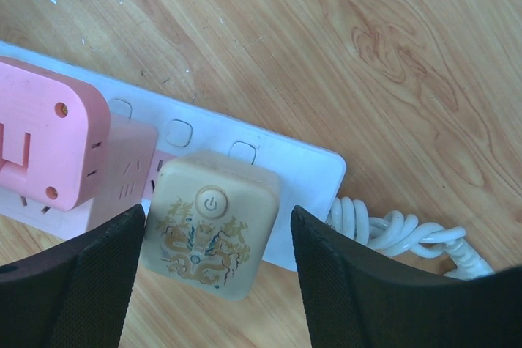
(1) If a depth cutoff kept only the closer of the pink plug at (x=28, y=115) and the white power strip at (x=195, y=130), would the pink plug at (x=28, y=115) be kept?
Solution: yes
(2) If a robot asked for the leftmost of the pink plug at (x=28, y=115) and the white power strip at (x=195, y=130) picked the pink plug at (x=28, y=115), did it make a mistake?
Solution: no
(3) If the camera moved only as far as the pink plug at (x=28, y=115) is away, would it still fall short of the white power strip at (x=195, y=130)?
Solution: yes
(4) If this shot were displayed mirrored, like a selfie preview, is the pink plug at (x=28, y=115) on the left or right of the white power strip at (x=195, y=130)?
Solution: right
